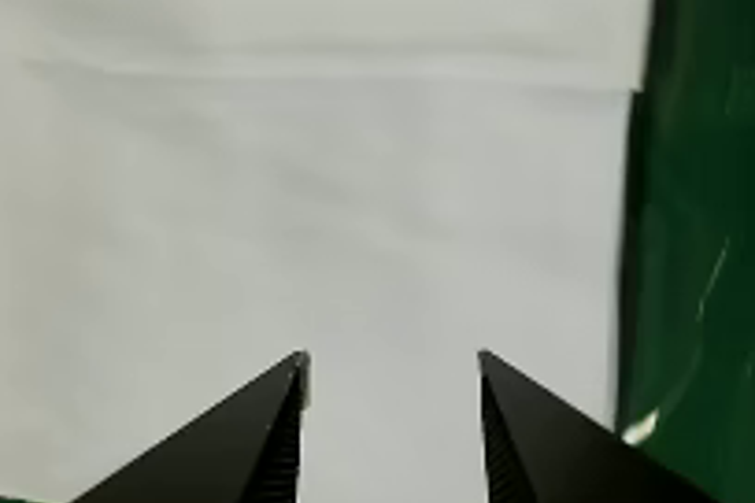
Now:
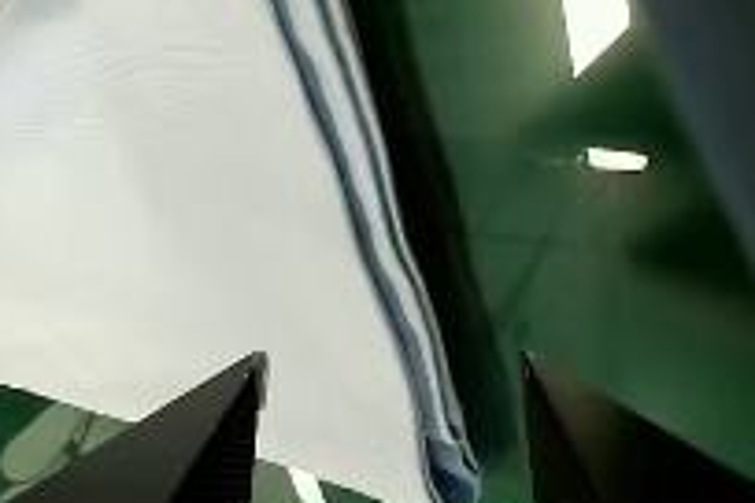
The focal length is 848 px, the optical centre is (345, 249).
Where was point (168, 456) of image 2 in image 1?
on the gripper
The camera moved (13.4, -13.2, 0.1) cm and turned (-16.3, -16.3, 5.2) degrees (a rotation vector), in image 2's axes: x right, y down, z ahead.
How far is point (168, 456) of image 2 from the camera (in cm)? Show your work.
Same point in image 1: it moves with the camera, so can't triangulate
Estimated depth ≈ 12.1 cm
